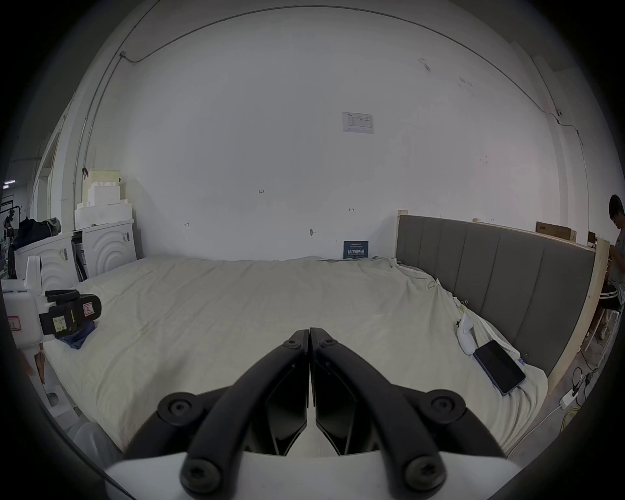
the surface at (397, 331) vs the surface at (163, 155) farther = The surface at (163, 155).
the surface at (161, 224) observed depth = 1221 mm.
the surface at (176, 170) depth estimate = 1130 mm.
